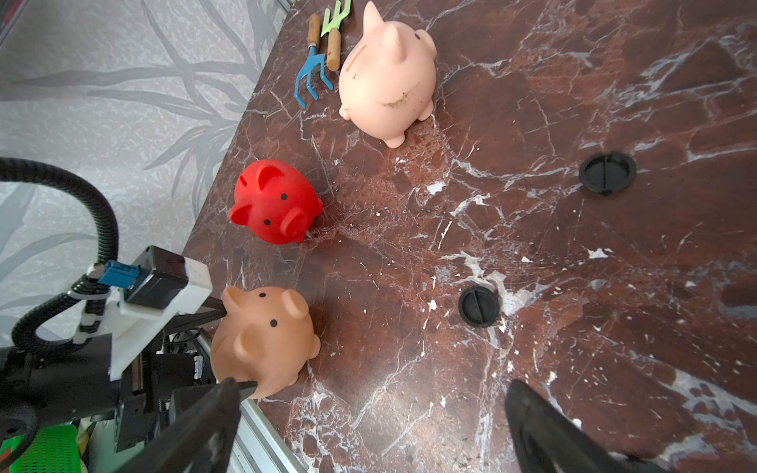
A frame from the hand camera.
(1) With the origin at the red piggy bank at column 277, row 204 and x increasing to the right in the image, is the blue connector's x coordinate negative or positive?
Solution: negative
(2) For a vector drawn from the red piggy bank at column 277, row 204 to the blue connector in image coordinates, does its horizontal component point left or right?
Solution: left
